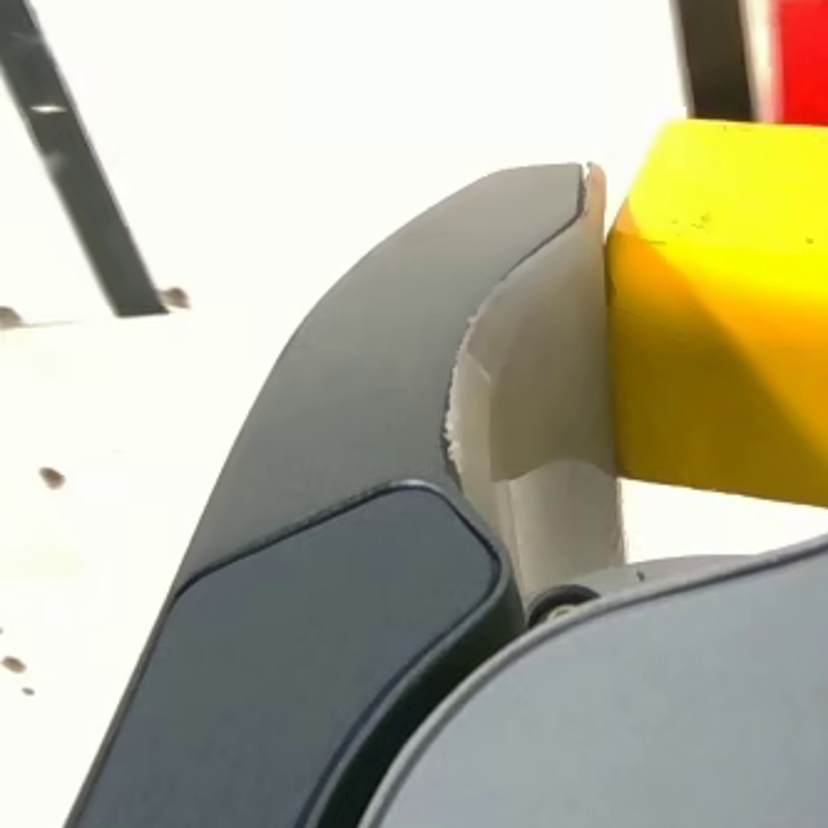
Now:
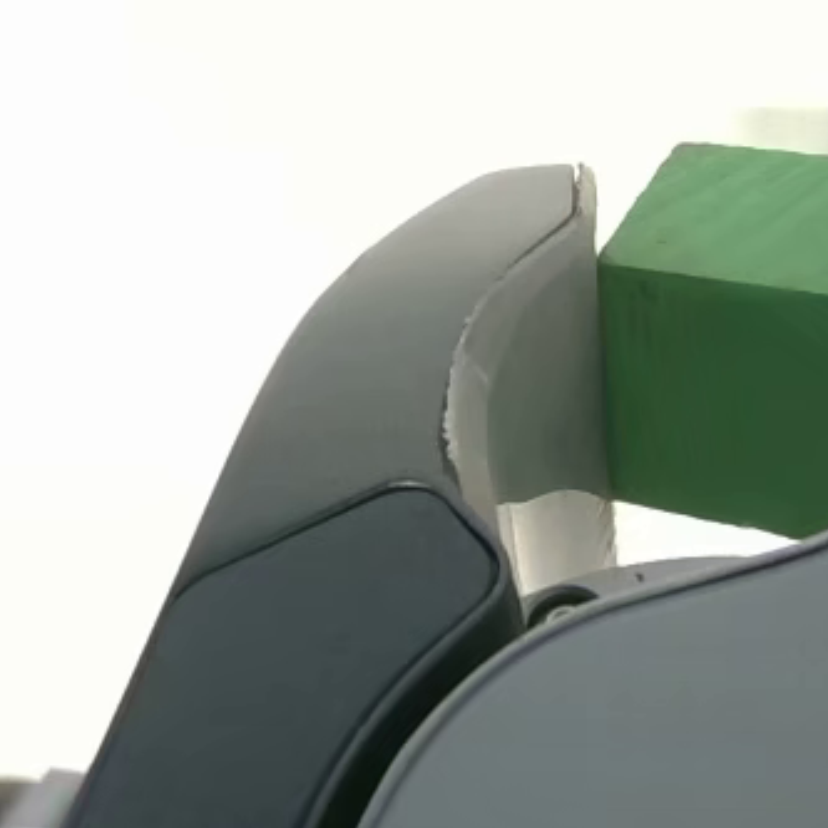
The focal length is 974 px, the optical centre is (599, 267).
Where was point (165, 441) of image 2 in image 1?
out of view
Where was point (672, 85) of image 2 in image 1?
out of view
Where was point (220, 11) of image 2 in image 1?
out of view
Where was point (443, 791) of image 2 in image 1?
on the gripper
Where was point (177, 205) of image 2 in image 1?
out of view
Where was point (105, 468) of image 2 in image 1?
out of view
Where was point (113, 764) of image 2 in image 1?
on the gripper
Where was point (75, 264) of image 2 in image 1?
out of view
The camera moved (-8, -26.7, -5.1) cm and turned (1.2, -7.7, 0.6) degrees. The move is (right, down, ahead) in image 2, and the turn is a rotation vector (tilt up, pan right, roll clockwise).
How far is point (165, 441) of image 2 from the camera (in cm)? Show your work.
Match in image 1: out of view, so can't triangulate
Depth ≈ 27.6 cm
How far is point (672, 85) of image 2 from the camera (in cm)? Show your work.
Match in image 1: out of view, so can't triangulate
Depth ≈ 18.5 cm
